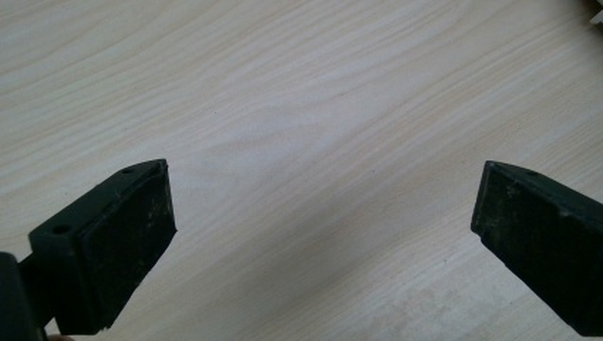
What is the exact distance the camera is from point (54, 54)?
0.198 meters

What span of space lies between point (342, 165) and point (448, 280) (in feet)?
0.274

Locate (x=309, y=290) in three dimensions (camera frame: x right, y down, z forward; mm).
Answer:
(4, 63, 161)

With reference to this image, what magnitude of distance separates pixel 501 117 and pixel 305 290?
0.514 feet

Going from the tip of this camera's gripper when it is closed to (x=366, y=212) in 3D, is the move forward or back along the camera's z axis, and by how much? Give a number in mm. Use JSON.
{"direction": "forward", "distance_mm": 60}

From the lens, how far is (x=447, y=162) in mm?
180

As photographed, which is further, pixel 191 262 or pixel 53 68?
pixel 53 68

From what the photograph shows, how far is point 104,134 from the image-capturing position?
0.184 metres

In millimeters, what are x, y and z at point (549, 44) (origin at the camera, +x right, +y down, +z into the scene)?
(165, -84, 204)

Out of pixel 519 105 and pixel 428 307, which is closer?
pixel 428 307

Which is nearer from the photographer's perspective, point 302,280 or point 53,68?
point 302,280

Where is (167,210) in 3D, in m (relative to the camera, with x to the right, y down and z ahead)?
(-0.039, 0.012, 0.090)

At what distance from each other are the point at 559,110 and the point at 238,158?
0.656ft

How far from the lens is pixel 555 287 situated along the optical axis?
0.228 feet

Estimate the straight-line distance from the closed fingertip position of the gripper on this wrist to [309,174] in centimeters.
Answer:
6.6

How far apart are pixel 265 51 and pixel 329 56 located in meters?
0.042

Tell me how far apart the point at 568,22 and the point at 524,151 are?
0.345 ft

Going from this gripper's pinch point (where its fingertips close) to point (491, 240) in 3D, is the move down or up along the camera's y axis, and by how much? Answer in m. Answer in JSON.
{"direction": "down", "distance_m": 0.018}

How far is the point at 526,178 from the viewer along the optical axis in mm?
77

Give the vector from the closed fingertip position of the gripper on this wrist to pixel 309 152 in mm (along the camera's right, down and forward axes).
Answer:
(-5, -13, 70)

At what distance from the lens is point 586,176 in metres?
0.179

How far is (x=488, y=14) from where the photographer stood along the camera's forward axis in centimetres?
21.0

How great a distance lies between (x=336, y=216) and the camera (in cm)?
17.1

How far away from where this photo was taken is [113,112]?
0.187 m

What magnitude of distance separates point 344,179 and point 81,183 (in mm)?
150
